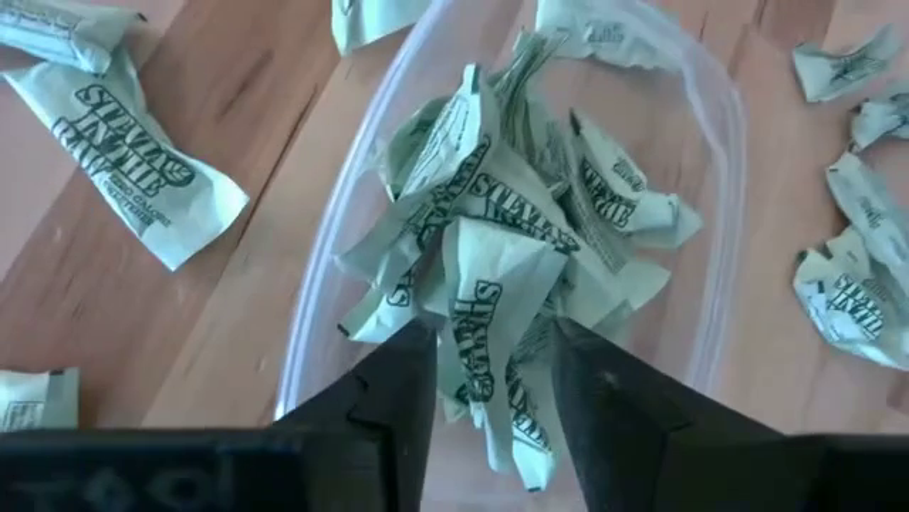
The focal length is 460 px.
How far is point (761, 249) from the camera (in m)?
0.187
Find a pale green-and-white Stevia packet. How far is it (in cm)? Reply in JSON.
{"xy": [175, 199], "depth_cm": 11.9}
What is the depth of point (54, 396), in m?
0.112
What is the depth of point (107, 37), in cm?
11.6
